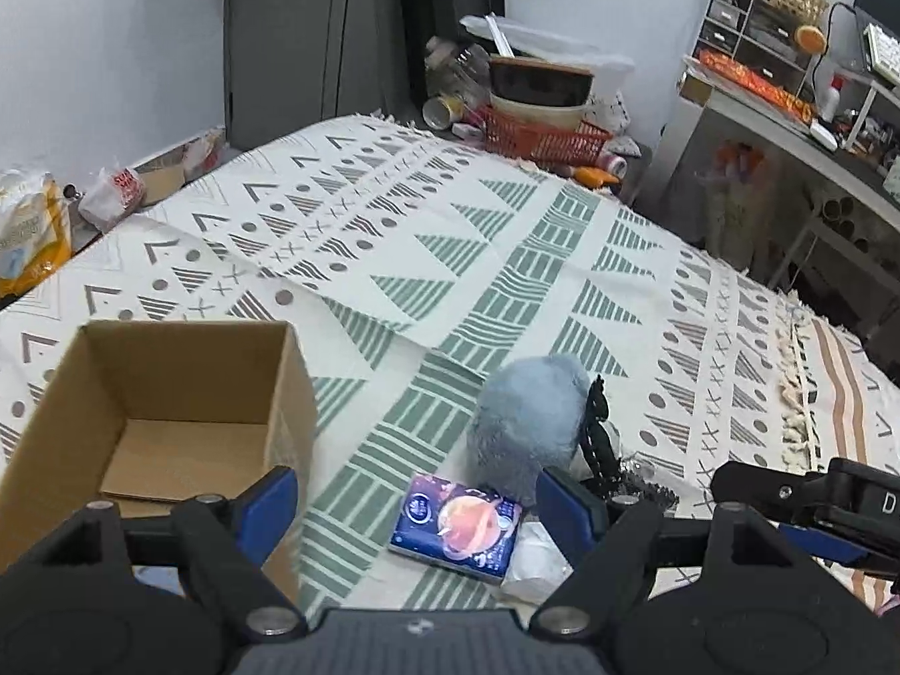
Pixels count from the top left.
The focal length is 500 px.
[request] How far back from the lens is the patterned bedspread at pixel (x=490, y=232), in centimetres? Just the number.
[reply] 53.4
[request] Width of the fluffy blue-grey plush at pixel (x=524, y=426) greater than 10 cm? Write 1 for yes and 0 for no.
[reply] 0
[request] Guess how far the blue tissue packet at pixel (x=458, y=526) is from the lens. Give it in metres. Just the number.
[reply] 0.277
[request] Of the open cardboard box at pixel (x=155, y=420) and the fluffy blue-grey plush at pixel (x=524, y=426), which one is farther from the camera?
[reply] open cardboard box
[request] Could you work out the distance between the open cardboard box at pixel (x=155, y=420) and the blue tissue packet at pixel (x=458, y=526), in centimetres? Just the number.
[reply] 23.0
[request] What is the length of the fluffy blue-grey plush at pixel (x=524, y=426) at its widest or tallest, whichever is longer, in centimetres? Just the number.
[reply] 9.3
